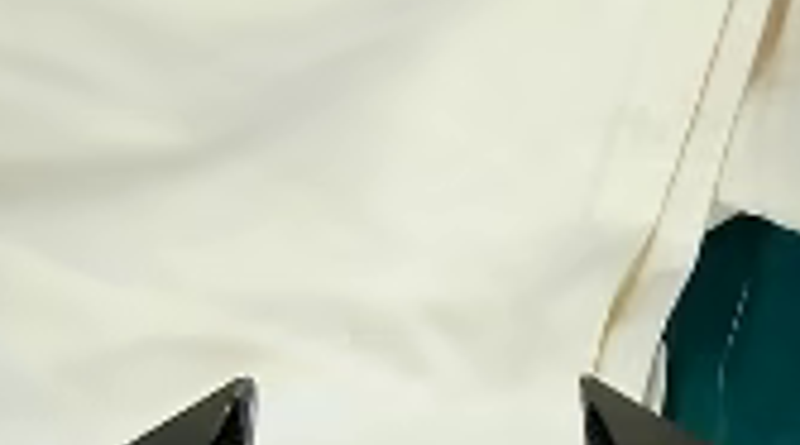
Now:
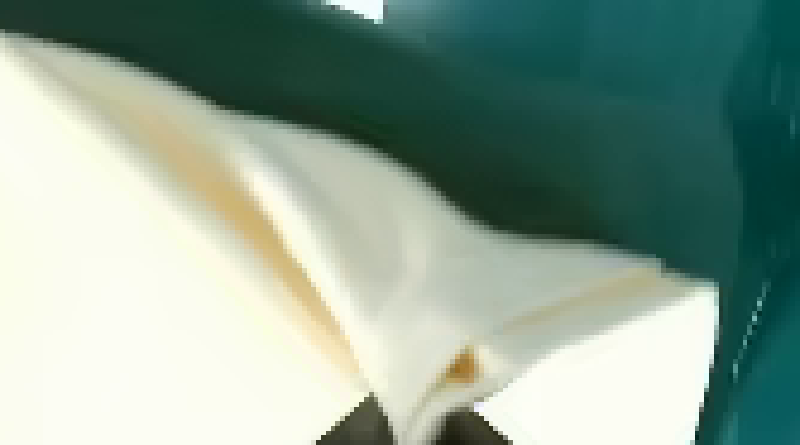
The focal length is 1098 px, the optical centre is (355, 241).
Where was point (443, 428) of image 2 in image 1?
on the gripper
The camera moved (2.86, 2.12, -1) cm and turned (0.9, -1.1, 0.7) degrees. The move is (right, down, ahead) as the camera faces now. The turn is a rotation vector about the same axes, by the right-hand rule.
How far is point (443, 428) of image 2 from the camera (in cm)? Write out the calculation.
Same point in image 1: it moves with the camera, so can't triangulate
Depth by eye ~ 14.4 cm
